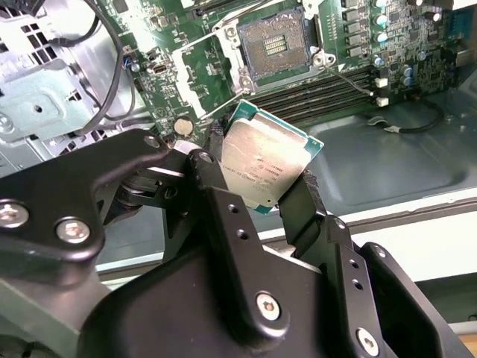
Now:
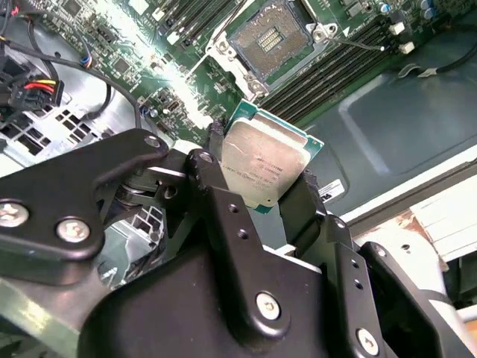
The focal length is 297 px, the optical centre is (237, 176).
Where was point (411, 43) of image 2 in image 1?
[386, 99]
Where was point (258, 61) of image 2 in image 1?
[257, 60]
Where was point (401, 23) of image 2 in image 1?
[385, 79]
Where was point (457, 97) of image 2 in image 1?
[409, 157]
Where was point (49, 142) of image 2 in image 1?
[6, 50]
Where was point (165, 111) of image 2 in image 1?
[148, 70]
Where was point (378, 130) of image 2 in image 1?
[339, 162]
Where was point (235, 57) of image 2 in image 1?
[238, 47]
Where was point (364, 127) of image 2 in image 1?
[328, 156]
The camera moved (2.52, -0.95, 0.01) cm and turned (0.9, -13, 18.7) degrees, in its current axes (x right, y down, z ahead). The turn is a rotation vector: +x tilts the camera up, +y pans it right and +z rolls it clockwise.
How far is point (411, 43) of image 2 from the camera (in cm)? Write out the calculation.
Match in image 1: (386, 99)
Lens distortion: small
With the camera's turn undone = (386, 99) rotated by (-0.9, 13, -18.7) degrees = (441, 32)
Disparity in x = 441 - 411 = 30 px
Pixels from centre = 441 - 237 = 204 px
Depth = (focal length · move right - pixels from centre · move ahead) / disparity = (297 · 2.52 - 204 · 0.01) / 30 = (748.44 - 2.04) / 30 = 746.4 / 30 = 24.9 cm
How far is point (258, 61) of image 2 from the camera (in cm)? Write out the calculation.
Match in image 1: (257, 60)
Lens distortion: small
With the camera's turn undone = (257, 60) rotated by (-0.9, 13, -18.7) degrees = (286, 51)
Disparity in x = 286 - 258 = 28 px
Pixels from centre = 286 - 237 = 49 px
Depth = (focal length · move right - pixels from centre · move ahead) / disparity = (297 · 2.52 - 49 · 0.01) / 28 = (748.44 - 0.49) / 28 = 747.95 / 28 = 26.7 cm
